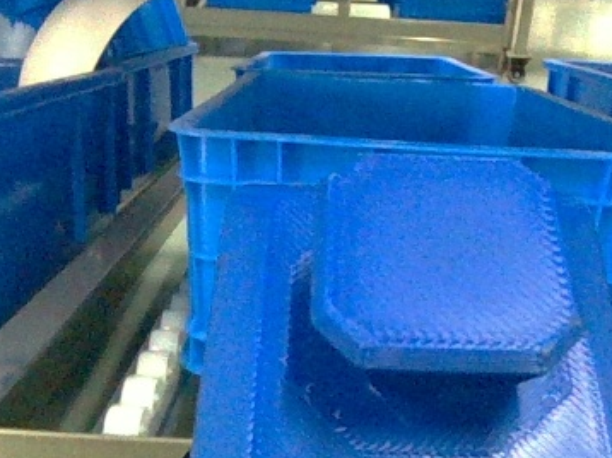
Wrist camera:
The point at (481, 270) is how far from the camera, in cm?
about 6.2 centimetres
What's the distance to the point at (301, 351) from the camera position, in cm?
about 6.4 centimetres
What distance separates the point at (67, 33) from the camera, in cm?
about 74.4 centimetres
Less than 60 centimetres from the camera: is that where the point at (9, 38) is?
nope
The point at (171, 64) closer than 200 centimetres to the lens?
yep
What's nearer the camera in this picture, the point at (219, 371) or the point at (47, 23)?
the point at (219, 371)
